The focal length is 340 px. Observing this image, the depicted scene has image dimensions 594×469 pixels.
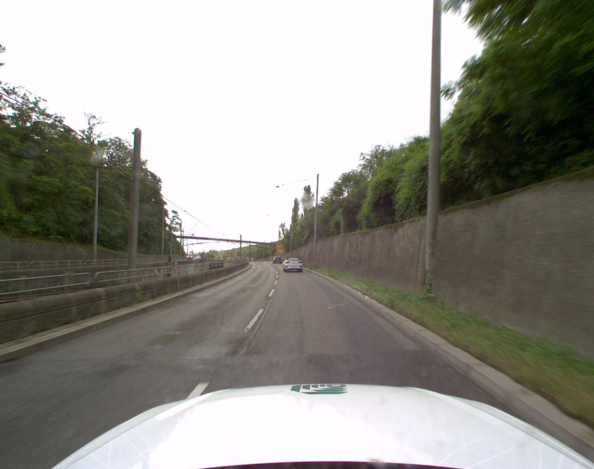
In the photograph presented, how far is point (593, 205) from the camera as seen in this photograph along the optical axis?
425cm

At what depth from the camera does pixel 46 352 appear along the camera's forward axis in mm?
5892

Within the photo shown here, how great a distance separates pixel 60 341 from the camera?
6.23 meters

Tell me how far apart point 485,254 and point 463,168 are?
489cm

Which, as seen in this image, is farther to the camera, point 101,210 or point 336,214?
point 101,210

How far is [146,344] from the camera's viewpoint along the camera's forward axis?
6.00 m

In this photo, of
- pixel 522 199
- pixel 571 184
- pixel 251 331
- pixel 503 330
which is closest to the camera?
pixel 571 184

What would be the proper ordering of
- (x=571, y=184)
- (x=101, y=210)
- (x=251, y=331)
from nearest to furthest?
(x=571, y=184), (x=251, y=331), (x=101, y=210)

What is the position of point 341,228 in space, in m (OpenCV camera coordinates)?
(4.57, -0.56, 34.09)

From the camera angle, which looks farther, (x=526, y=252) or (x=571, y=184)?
(x=526, y=252)

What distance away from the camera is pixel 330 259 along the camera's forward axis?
31264mm

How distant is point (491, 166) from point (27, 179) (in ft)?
138

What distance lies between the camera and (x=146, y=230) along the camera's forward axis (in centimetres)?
6249

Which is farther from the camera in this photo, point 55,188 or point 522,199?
point 55,188

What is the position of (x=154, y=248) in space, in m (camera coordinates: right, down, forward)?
(-29.19, 3.07, 71.83)

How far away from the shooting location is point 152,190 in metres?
80.7

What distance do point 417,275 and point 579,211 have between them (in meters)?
6.06

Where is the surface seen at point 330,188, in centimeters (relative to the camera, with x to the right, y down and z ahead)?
(366, -474, 3609)

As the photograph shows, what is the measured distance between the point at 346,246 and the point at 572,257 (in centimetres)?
2014

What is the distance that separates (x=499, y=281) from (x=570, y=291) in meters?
1.67

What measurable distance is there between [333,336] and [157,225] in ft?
214

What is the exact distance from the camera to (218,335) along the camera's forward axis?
6.60m

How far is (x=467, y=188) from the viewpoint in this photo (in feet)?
37.5
